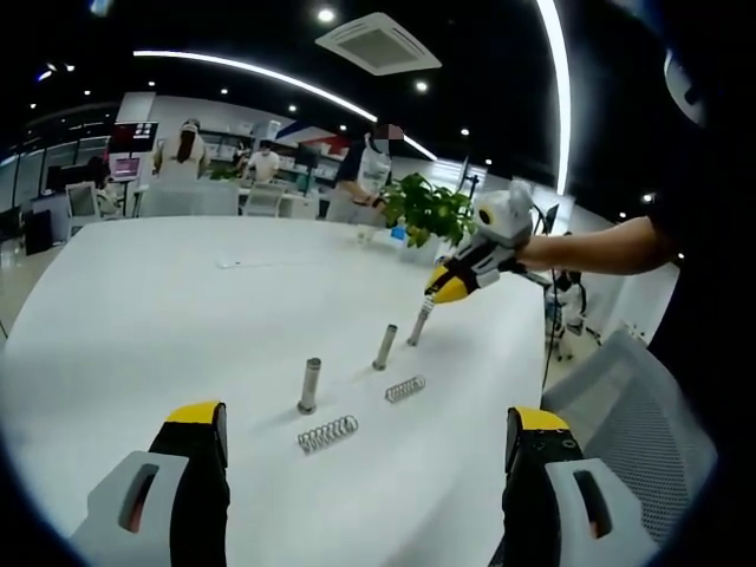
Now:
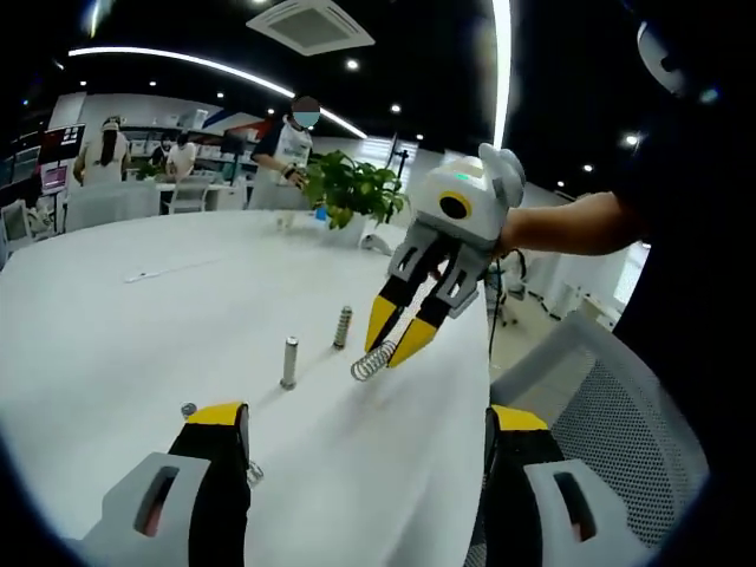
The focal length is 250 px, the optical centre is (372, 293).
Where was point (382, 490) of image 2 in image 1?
[447, 458]
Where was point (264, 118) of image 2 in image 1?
[336, 134]
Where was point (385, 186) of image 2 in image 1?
[460, 210]
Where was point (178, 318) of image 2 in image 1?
[276, 305]
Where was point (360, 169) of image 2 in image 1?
[438, 193]
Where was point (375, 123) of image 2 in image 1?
[444, 146]
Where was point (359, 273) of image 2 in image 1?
hidden
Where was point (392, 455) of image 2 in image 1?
[458, 432]
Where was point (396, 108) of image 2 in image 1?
[465, 132]
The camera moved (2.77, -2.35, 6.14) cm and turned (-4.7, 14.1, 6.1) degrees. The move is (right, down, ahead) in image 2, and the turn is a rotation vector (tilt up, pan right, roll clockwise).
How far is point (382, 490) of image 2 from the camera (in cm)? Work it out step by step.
Match in image 1: (447, 458)
Lens distortion: too large to triangulate
Estimated depth ≈ 15.0 cm
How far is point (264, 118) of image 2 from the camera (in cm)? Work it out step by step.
Match in image 1: (336, 134)
Lens distortion: too large to triangulate
Estimated depth ≈ 419.9 cm
